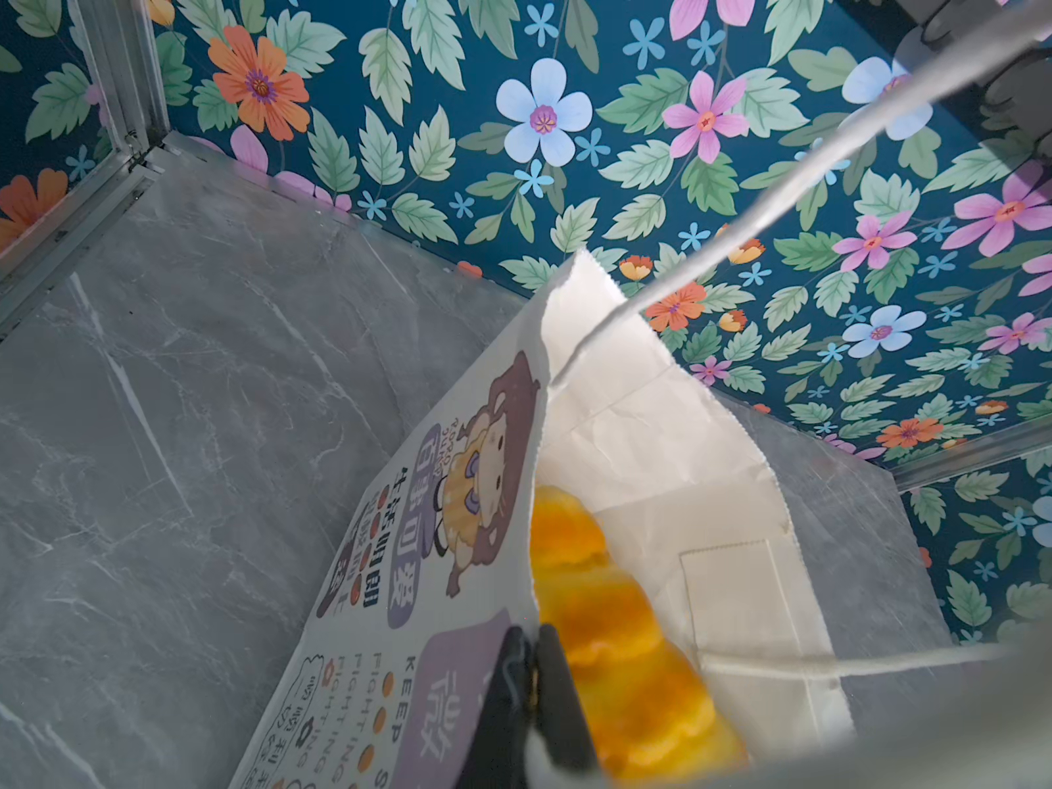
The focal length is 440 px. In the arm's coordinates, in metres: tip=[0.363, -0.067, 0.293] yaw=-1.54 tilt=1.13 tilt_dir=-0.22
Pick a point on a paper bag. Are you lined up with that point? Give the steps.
Paper bag: at (373, 708)
Spot straight below the gripper: (341, 703)
Offset right in the picture: about -0.017 m (as if seen from straight overhead; perspective puts the point's pixel right of the landing spot)
Offset up in the picture: about -0.007 m
Picture right, in the arm's axes = (cos(yaw), sin(yaw)) = (cos(-1.54), sin(-1.54)) = (0.031, -1.000)
Picture up, in the arm's axes = (-sin(yaw), cos(yaw)) = (1.000, 0.031)
Move = offset right * picture right + offset up * picture up = -0.017 * (0.031, -1.000) + (-0.007) * (1.000, 0.031) = (-0.008, 0.017) m
New position = tip + move = (0.363, -0.067) + (-0.008, 0.017) = (0.355, -0.050) m
Length of the move = sqrt((-0.008)^2 + 0.017^2) = 0.019 m
Lined up (within 0.02 m)? 0.019 < 0.02, so yes
